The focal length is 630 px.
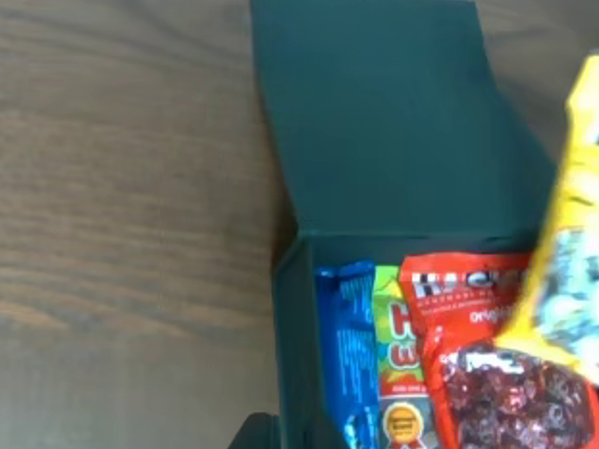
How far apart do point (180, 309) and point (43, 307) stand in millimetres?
83

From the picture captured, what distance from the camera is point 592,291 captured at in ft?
1.022

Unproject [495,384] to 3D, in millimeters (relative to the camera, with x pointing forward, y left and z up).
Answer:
(376, -117, -96)

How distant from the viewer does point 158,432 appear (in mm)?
370

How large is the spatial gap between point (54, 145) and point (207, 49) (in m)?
0.134

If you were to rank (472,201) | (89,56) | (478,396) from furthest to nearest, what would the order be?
(89,56) → (472,201) → (478,396)

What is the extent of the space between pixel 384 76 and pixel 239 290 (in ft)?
0.667

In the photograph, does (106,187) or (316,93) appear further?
(316,93)

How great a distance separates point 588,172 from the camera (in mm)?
305

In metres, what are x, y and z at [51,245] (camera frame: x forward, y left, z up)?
(0.391, 0.157, -0.013)

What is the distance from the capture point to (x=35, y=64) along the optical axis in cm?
43.0

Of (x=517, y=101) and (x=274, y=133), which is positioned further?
(x=517, y=101)

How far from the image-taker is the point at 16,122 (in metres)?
0.412

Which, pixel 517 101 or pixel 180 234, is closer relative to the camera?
pixel 180 234

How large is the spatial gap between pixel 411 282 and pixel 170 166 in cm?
17.9

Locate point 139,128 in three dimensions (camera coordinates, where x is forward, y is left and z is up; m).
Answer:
(0.434, 0.112, 0.067)

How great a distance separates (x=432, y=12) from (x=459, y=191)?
205 millimetres

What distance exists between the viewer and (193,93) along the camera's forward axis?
0.453m

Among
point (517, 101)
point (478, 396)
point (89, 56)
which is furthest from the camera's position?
point (517, 101)

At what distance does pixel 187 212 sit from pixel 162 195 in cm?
2.1

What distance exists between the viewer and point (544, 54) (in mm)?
551

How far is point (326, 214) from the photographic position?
1.194 ft

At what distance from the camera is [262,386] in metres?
0.394
